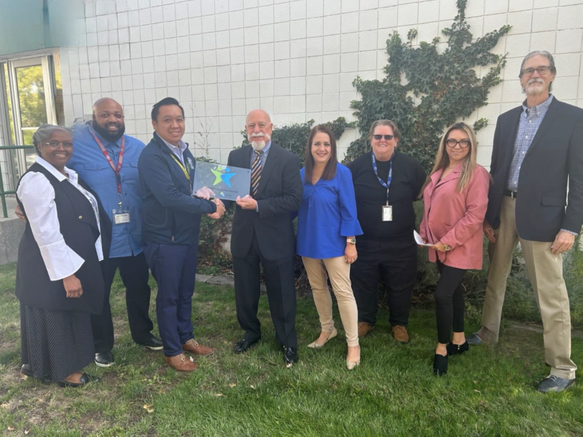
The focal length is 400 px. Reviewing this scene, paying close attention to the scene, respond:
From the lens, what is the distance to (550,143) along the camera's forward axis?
9.52 ft

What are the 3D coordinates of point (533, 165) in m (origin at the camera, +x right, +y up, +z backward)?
(1.78, 0.39, -2.96)

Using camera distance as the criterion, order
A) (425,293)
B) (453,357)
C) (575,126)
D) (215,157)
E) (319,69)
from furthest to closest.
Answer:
1. (215,157)
2. (319,69)
3. (425,293)
4. (453,357)
5. (575,126)

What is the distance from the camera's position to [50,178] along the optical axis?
2850 mm

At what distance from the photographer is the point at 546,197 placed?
293cm

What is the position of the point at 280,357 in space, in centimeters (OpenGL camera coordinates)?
(-10, -120, -348)

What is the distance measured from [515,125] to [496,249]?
1034mm

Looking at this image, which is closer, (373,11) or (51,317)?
(51,317)

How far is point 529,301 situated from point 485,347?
0.99 metres

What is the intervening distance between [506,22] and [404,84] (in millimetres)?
1291

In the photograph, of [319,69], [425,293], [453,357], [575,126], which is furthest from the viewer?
[319,69]

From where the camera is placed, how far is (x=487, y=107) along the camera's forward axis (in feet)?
16.1

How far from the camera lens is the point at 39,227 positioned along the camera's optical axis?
2.77 m

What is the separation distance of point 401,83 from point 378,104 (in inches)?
15.7

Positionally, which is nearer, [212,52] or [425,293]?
[425,293]

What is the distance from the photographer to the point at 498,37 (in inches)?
186

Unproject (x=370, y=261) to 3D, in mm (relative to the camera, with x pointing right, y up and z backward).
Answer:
(748, -406, -3852)

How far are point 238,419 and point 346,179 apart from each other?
6.49 feet

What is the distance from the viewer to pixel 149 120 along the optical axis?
726 cm

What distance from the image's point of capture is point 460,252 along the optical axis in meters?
3.20

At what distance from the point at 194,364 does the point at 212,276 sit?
8.90 feet

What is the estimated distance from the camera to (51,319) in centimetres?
299

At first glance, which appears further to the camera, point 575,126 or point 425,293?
point 425,293
